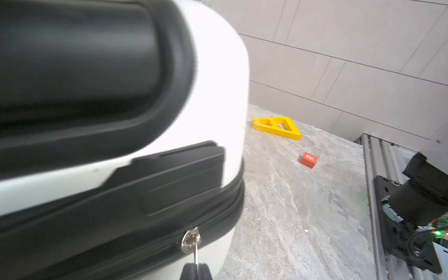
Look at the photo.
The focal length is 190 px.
[request] What's the distance from my viewpoint to the spot at pixel (186, 12)? No need to be exact. Use a full sentence.
[reply] The spot at pixel (186, 12) has a depth from the camera of 75 millimeters.
[request] is the spot at pixel (289, 278) closer than 100 millimeters to the camera
True or false?
[reply] False.
[request] The silver slider near (190, 241) further away than the spot at pixel (350, 61)? True or false?
[reply] False.
